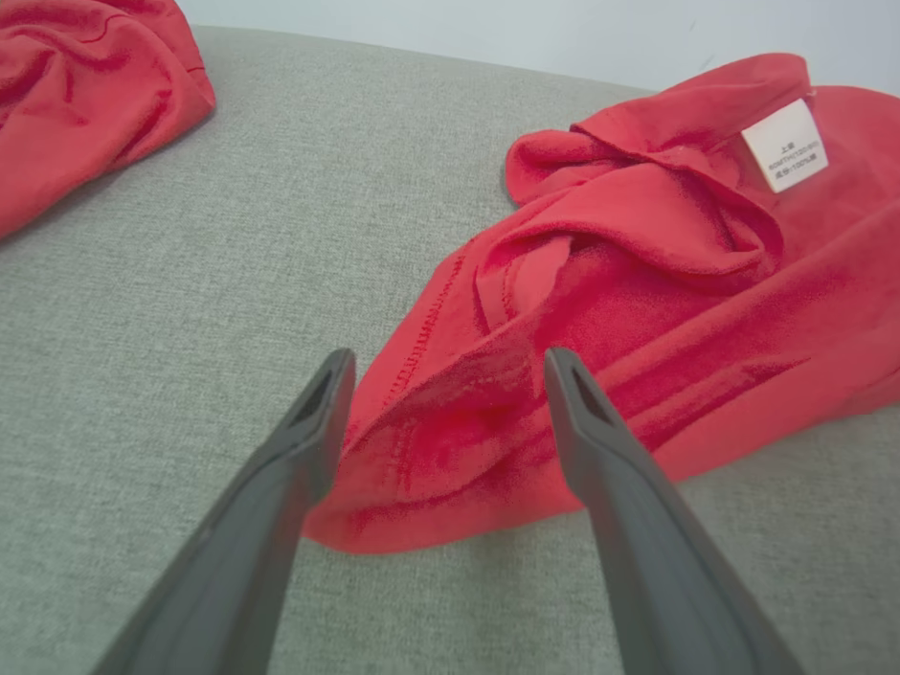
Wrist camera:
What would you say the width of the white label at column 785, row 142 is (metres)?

0.026 m

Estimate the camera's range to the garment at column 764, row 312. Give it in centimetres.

17.3 cm

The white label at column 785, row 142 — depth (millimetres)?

193 mm

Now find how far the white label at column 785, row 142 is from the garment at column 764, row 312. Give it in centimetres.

8.3 cm

